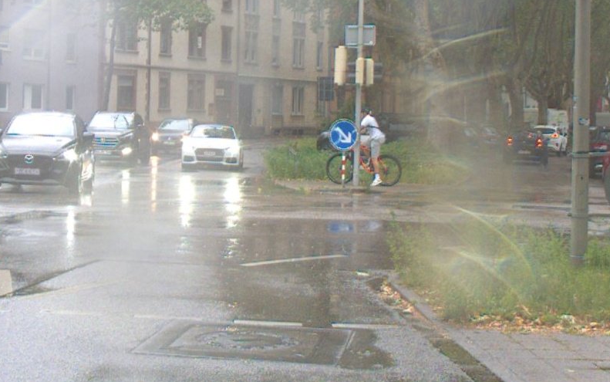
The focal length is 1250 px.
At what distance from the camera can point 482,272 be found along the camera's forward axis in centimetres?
1096

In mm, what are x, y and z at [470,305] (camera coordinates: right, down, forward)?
(1233, 811, 9554)

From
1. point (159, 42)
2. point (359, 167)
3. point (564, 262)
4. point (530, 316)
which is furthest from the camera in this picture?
point (159, 42)

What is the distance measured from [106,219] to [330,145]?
11.8 meters

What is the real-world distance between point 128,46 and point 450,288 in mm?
66065

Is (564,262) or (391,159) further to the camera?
(391,159)

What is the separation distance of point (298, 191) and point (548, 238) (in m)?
16.2

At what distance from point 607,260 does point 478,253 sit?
1277 millimetres

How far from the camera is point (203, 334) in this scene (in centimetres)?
855

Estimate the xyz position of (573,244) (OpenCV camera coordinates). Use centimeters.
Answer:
(254, 47, 1213)

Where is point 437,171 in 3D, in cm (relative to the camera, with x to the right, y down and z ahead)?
(340, -48, 3261)

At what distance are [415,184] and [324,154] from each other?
11.7ft

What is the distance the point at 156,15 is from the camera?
2480 inches

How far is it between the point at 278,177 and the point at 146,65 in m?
44.9

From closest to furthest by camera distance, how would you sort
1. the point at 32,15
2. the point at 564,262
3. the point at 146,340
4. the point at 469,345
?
the point at 146,340 < the point at 469,345 < the point at 564,262 < the point at 32,15

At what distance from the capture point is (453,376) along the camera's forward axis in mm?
7740

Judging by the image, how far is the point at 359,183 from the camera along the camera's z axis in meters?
30.1

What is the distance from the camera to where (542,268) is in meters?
10.1

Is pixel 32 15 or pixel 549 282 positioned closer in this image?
pixel 549 282

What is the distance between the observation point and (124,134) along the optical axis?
3802 cm

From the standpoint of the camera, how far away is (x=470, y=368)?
25.6 feet

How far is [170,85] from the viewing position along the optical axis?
7888 cm

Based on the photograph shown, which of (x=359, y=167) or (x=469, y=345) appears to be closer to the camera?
(x=469, y=345)
